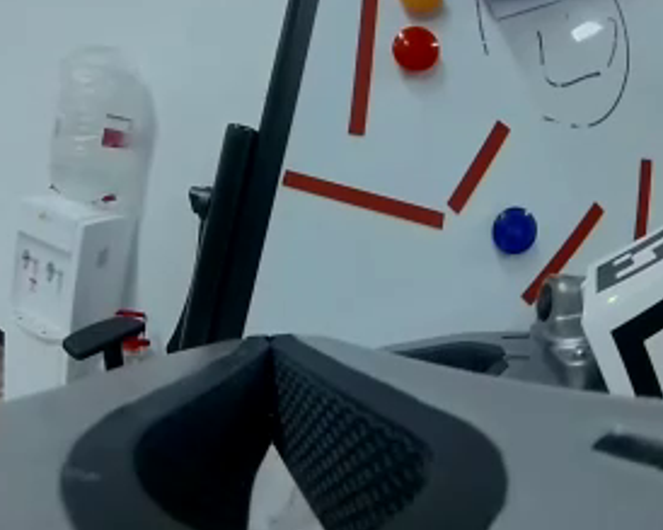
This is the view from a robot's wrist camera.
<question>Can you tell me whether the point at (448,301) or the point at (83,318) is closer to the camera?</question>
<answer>the point at (448,301)</answer>
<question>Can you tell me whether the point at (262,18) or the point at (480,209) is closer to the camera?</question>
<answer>the point at (480,209)</answer>
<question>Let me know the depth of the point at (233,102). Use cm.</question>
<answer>103.8 centimetres</answer>
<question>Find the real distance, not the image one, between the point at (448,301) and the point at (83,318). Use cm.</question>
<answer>115.6 centimetres</answer>
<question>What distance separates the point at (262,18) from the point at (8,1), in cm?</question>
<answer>134.1 centimetres</answer>
